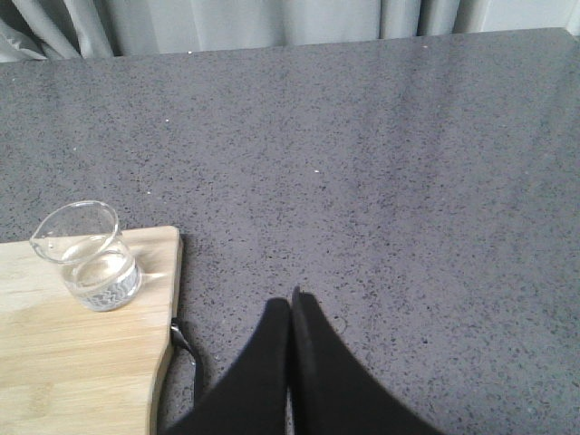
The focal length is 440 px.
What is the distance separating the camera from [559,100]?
0.47 m

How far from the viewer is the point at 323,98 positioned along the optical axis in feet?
1.63

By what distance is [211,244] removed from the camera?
0.36 metres

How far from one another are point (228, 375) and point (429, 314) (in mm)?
255

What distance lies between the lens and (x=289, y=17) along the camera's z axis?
0.57 m

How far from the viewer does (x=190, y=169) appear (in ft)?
1.39

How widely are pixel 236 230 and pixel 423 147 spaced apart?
0.20 meters

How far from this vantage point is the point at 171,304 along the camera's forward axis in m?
0.30

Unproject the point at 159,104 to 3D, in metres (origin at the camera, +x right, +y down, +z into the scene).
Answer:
(-0.149, -0.116, 0.499)

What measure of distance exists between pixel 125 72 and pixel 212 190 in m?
0.25

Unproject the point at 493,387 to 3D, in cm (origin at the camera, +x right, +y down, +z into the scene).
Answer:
(12.2, 10.9, 27.2)

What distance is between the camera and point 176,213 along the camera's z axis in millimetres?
383

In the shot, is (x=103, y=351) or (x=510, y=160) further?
(x=510, y=160)

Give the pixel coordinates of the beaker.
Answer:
[87,256]

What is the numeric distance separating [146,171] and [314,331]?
36.3 cm

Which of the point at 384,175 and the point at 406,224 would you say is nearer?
the point at 406,224

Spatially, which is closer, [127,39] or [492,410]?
[492,410]

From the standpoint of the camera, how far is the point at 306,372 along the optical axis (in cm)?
8.1
